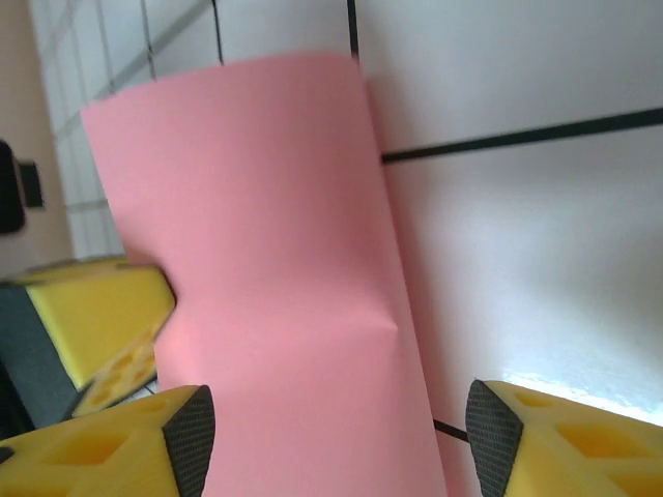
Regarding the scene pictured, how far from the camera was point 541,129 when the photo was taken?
0.110 m

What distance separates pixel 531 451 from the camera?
2.54 inches

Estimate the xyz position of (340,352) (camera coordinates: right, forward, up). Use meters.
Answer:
(0.003, 0.138, -0.034)

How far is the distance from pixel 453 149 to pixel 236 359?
10.0cm

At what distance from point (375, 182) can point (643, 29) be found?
0.079 meters

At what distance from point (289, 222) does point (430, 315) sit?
0.200 feet

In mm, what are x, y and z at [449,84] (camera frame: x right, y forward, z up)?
(37, 128, 53)

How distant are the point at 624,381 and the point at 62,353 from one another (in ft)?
0.519

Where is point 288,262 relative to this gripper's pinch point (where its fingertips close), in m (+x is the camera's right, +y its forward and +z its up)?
(-0.016, 0.040, 0.031)

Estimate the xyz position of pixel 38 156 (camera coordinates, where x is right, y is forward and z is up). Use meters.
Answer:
(-0.434, 0.601, 0.143)

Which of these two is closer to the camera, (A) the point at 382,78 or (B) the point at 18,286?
(B) the point at 18,286

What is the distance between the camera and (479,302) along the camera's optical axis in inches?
5.22

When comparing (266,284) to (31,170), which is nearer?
(266,284)

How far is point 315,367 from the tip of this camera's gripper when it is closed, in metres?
0.047

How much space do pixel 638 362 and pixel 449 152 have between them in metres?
0.078

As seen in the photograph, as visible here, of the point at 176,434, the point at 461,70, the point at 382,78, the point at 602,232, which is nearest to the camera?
the point at 176,434

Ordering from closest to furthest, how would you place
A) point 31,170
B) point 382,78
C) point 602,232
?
point 602,232 < point 382,78 < point 31,170

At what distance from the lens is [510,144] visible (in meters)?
0.117

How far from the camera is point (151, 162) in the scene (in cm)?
13.0

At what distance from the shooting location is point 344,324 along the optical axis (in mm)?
137

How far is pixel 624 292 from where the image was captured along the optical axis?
0.102 meters

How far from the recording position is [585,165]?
104 mm

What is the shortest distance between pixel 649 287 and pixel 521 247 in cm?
3.2

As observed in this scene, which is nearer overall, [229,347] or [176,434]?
[176,434]

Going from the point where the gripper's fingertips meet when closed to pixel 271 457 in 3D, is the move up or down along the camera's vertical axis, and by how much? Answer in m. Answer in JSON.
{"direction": "down", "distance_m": 0.037}

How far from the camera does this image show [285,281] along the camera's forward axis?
0.134 m

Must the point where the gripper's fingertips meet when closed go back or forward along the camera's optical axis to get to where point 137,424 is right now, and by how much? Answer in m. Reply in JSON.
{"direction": "back", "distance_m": 0.021}
